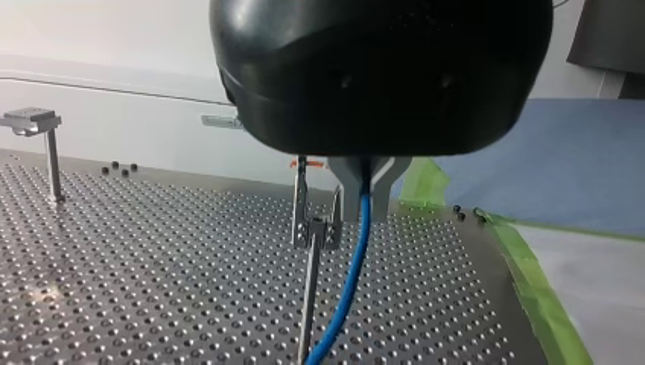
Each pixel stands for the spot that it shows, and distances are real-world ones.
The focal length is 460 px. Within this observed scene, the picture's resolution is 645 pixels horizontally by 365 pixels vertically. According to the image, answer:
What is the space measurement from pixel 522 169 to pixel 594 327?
0.501 metres

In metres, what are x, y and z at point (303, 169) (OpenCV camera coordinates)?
(-0.015, -0.017, 0.286)

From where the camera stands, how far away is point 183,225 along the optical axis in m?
0.552

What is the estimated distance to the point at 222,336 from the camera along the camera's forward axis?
0.372 m

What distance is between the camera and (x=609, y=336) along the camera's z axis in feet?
1.438

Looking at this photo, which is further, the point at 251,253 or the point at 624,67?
the point at 624,67

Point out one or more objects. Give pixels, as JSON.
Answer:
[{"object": "blue cable", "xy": [350, 280]}, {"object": "clip-topped post", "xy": [309, 257]}]

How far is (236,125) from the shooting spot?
1.164 meters

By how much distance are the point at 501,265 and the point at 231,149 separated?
0.808m

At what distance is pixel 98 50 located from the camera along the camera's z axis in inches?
54.00

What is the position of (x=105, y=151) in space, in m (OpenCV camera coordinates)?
(-0.579, -0.119, 1.211)

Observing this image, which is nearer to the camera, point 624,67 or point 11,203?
point 11,203

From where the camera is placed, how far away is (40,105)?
3.872ft

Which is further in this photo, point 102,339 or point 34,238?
point 34,238

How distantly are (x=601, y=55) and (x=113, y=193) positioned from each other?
1.125 metres

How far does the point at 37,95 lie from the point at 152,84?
0.930ft

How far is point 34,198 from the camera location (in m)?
0.575

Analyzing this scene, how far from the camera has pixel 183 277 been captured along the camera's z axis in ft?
1.465
